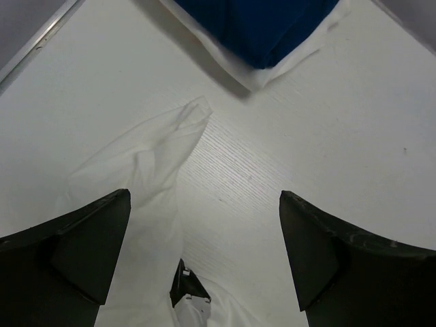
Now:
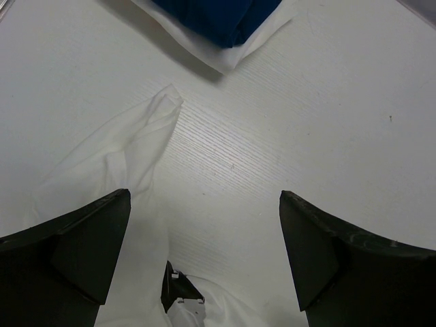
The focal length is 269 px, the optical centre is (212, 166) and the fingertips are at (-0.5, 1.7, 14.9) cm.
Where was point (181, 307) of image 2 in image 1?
[188, 303]
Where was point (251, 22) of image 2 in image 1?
[283, 48]
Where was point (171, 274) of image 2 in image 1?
[182, 271]
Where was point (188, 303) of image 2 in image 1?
[195, 300]
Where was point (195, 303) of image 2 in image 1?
[202, 301]
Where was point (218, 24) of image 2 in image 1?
[254, 47]
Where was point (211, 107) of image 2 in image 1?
[237, 121]
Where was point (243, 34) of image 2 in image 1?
[275, 58]
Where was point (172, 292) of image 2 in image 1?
[181, 288]
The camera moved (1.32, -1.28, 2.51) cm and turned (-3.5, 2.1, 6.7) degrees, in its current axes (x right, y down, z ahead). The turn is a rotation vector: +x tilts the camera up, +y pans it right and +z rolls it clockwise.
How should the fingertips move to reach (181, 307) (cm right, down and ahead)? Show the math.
Match in image 1: (188, 303)
Lens distortion: small
With the camera's turn undone = (188, 303) rotated by (3.5, -2.1, -6.7) degrees = (194, 286)
Parallax in y = 286 - 307 = -21 px
Pixels from centre = 286 - 166 = 120 px
Depth = (focal length * move down - pixels from centre * move ahead) / parallax = (269 * (-1.28) - 120 * 2.51) / (-21) = (-344.32 - 301.2) / (-21) = -645.52 / (-21) = 30.7 cm
Right of the camera ≈ -3.6 cm
Down from the camera ≈ 16.3 cm
Offset = (right, down, depth) - fingertips = (-3.6, 16.3, 30.7) - (-0.5, 1.7, 14.9) = (-3.1, 14.6, 15.8) cm
Between the fingers? no
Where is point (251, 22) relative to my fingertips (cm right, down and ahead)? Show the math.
Match in image 1: (283, 48)
Lens distortion: small
With the camera's turn undone = (283, 48) rotated by (3.5, -2.1, -6.7) degrees = (259, 22)
Parallax in x = 259 - 251 = 8 px, too small to triangulate
Estimated depth ≈ 28.0 cm
Right of the camera = (x - centre x) * depth / focal length = (251 - 212) * 28.0 / 269 = 4.1 cm
Down from the camera = (y - centre y) * depth / focal length = (22 - 166) * 28.0 / 269 = -15.0 cm
Offset = (right, down, depth) - fingertips = (4.1, -15.0, 28.0) - (-0.5, 1.7, 14.9) = (4.6, -16.7, 13.1) cm
Between the fingers? no
